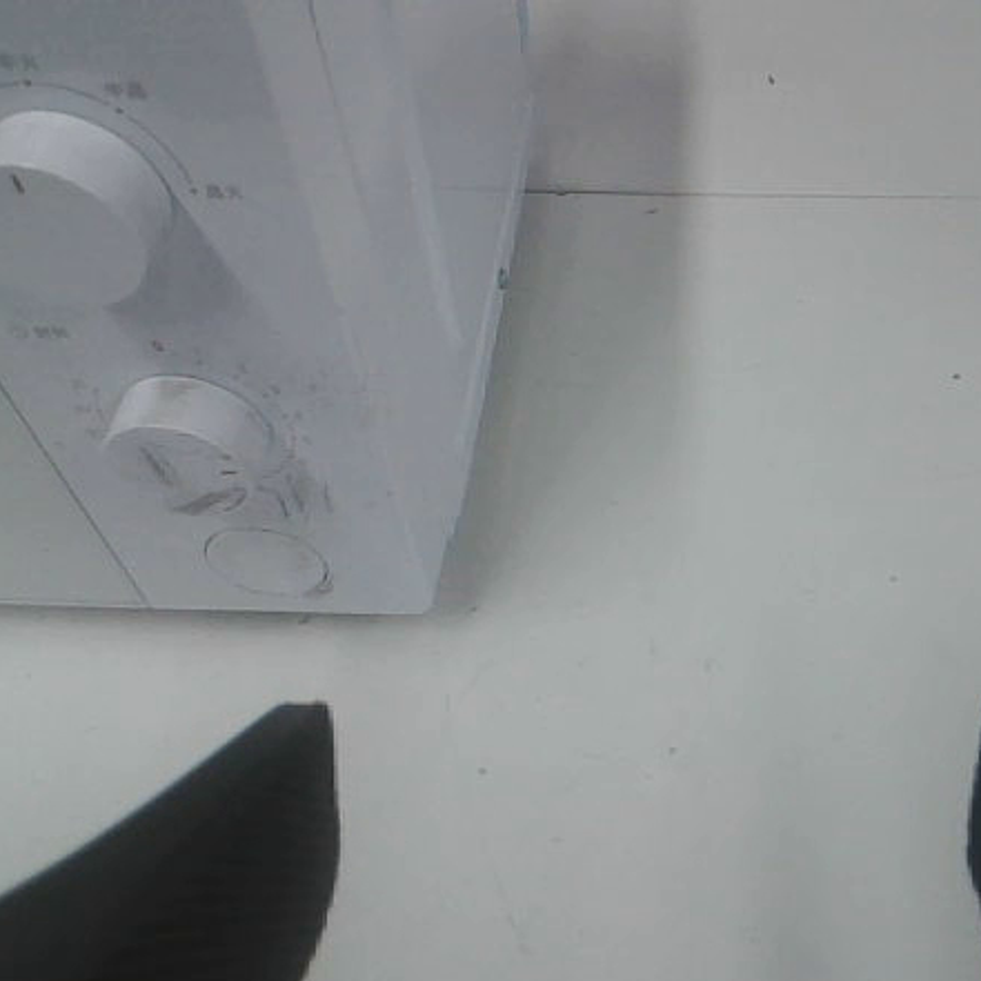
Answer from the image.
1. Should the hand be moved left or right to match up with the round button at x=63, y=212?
Left
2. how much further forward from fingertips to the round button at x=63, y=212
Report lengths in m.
0.124 metres
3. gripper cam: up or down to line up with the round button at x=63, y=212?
Up
